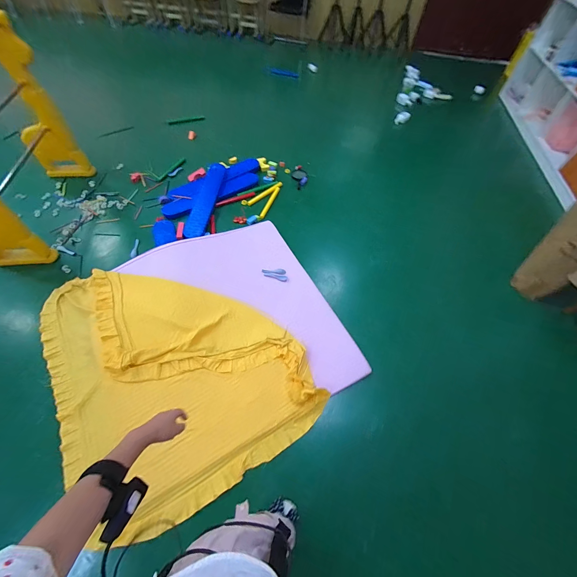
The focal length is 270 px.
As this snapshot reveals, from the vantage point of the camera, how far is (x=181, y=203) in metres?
2.194

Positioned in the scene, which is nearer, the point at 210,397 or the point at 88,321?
the point at 210,397

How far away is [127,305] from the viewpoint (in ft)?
5.001

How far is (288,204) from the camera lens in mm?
2276

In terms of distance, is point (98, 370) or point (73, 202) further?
point (73, 202)

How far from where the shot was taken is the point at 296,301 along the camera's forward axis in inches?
64.51

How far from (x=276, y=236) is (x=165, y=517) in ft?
5.253

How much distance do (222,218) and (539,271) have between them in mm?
2205

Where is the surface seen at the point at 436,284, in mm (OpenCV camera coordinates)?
(1134, -29, 2044)

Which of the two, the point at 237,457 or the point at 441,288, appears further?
the point at 441,288

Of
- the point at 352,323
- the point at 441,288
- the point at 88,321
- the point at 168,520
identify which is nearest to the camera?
the point at 168,520

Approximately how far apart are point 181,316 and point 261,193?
1317 millimetres

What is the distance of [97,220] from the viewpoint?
208.4 cm

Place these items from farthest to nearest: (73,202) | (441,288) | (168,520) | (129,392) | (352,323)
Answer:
(73,202), (441,288), (352,323), (129,392), (168,520)

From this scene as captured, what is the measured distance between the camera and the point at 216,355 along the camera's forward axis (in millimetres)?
1392

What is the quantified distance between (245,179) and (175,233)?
0.826 m

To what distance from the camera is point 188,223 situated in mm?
1978

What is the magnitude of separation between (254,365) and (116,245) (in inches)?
57.19

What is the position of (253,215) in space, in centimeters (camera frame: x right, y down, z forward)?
(-28.1, -59.7, 216.8)

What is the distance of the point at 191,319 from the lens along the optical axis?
1.472 m

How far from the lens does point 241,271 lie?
1750 millimetres

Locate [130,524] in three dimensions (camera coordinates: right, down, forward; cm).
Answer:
(-59.9, 89.5, 101.1)

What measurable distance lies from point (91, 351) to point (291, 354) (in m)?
1.045
